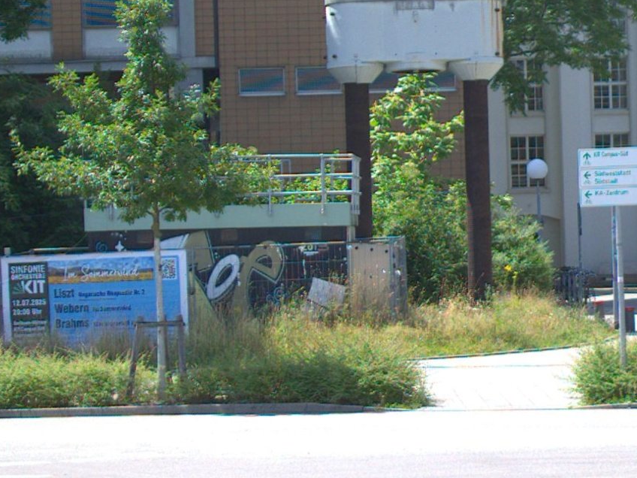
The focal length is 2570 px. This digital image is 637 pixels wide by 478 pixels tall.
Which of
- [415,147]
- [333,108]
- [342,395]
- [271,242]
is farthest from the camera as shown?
[333,108]

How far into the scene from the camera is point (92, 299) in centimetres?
4526

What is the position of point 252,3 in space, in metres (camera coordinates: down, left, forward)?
(-6.64, 1.87, 73.33)

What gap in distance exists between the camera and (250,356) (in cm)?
3558

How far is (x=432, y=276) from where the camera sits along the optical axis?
183 ft

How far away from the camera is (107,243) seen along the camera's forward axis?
54.2 metres

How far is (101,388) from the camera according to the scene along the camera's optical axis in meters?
35.7

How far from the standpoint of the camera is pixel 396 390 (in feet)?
113

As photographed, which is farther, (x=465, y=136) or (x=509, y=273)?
(x=465, y=136)

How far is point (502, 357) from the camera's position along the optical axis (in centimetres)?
4228

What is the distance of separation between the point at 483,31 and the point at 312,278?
8314 millimetres

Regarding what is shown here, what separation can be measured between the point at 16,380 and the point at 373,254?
11966mm

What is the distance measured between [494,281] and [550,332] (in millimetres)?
7009

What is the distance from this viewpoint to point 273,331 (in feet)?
142

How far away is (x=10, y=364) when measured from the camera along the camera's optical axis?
36.0 metres

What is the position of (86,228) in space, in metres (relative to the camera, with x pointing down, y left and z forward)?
(-0.22, 4.76, 53.02)

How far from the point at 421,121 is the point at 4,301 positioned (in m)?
22.2

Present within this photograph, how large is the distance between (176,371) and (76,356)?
1523 mm

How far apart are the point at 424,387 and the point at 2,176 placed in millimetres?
16021

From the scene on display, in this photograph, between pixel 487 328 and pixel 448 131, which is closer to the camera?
pixel 487 328

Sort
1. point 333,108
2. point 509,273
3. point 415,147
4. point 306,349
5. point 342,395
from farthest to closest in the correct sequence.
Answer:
point 333,108 → point 415,147 → point 509,273 → point 306,349 → point 342,395

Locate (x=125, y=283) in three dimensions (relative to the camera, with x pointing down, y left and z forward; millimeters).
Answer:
(780, 3380, 45104)

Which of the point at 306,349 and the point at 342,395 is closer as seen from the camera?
the point at 342,395
